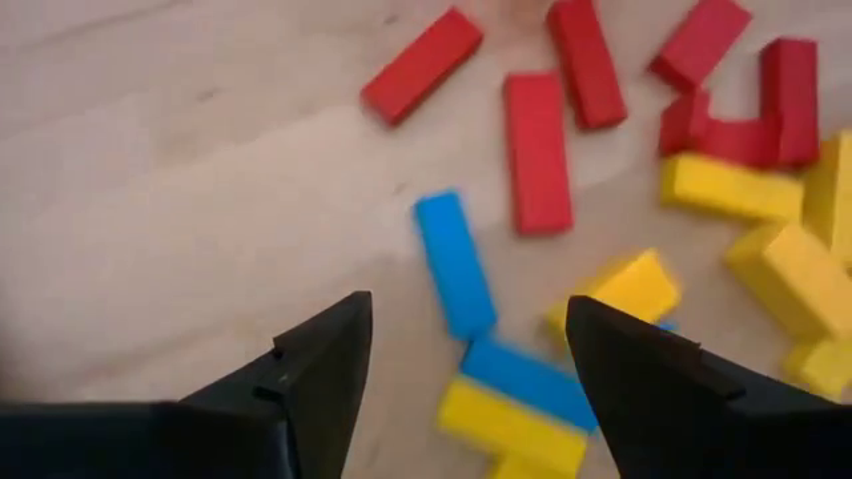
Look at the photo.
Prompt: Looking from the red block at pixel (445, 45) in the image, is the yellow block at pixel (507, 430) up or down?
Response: down

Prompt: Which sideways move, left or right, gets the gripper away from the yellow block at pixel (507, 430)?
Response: left

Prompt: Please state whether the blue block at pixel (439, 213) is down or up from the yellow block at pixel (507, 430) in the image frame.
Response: up

